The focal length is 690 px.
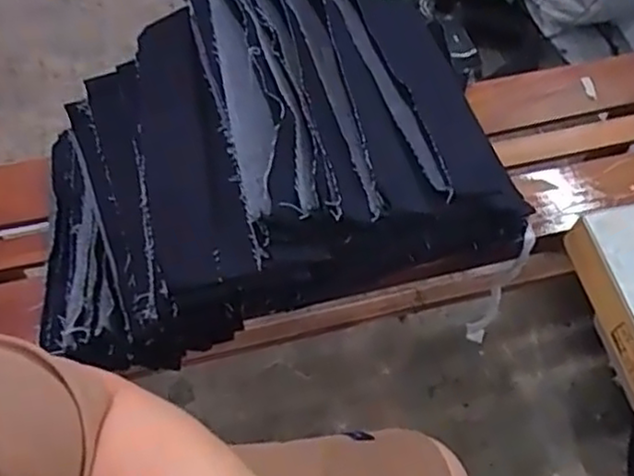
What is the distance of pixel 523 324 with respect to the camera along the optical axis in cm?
120.2

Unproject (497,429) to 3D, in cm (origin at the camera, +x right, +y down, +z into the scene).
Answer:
(29.2, 30.9, 112.7)

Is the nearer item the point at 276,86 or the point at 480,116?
the point at 276,86

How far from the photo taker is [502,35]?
1.543m

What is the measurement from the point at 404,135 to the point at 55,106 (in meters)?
1.020

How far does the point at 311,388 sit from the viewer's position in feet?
3.767

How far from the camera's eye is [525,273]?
1.150 m

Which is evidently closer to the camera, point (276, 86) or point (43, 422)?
point (43, 422)

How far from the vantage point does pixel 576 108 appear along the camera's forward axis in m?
0.888

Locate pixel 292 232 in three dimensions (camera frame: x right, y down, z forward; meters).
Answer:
(-0.020, -0.005, 0.583)

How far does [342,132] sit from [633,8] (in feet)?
3.919

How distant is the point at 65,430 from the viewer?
0.320 meters

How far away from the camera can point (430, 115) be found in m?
0.696

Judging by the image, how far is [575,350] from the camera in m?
1.193

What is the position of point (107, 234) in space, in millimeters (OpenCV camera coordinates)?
(-216, -4, 716)

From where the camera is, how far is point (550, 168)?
2.737 ft

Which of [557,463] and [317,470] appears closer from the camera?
[317,470]

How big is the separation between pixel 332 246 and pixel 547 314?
73.9 centimetres

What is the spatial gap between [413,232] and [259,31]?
0.839 feet

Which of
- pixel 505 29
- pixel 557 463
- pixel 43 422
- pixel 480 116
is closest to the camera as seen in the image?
pixel 43 422

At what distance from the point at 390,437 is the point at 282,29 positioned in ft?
1.327

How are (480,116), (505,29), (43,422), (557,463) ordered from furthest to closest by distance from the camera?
(505,29)
(557,463)
(480,116)
(43,422)

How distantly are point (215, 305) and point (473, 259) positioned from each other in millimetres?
325
